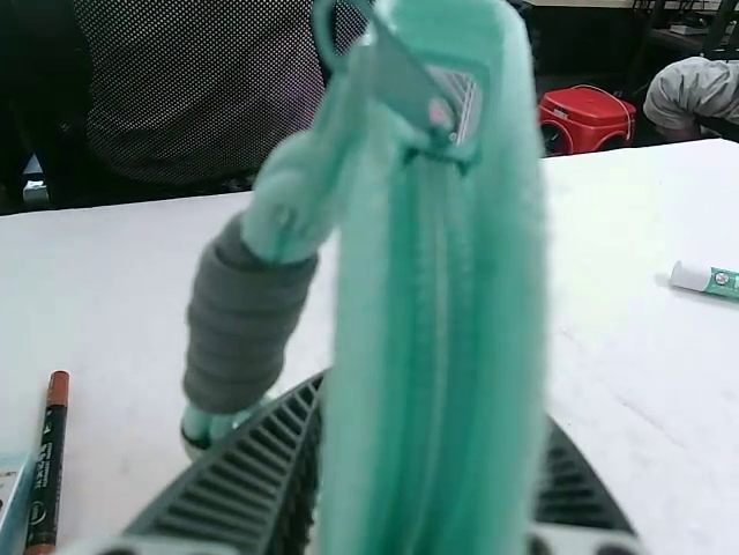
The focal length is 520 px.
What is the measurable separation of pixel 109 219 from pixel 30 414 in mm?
200

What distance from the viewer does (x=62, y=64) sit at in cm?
53.1

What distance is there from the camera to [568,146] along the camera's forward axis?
1743mm

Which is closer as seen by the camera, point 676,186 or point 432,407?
point 432,407

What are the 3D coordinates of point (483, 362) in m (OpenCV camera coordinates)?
(0.020, 0.015, 0.092)

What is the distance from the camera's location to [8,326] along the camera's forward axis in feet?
1.08

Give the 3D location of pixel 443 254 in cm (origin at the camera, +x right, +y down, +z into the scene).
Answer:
(1.3, -0.4, 9.4)

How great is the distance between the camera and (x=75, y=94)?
0.56 meters

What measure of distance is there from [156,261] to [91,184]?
33.2cm

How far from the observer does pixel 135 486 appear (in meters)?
0.25

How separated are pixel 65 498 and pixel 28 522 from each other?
0.02m

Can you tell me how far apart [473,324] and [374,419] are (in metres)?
0.02

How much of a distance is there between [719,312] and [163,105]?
0.57 metres

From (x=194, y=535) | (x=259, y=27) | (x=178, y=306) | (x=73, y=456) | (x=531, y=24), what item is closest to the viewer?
(x=194, y=535)

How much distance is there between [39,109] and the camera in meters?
0.57

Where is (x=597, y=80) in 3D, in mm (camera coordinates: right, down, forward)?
(875, -764, 2014)

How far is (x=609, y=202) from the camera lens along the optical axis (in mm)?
515

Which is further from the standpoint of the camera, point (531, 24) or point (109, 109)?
point (531, 24)

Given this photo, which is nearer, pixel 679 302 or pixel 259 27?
pixel 679 302

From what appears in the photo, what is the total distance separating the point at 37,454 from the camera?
0.827ft

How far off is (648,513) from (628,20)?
83.73 inches

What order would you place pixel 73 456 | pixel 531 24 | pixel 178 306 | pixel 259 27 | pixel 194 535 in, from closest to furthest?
pixel 194 535, pixel 73 456, pixel 178 306, pixel 259 27, pixel 531 24

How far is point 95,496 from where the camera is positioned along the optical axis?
243 millimetres
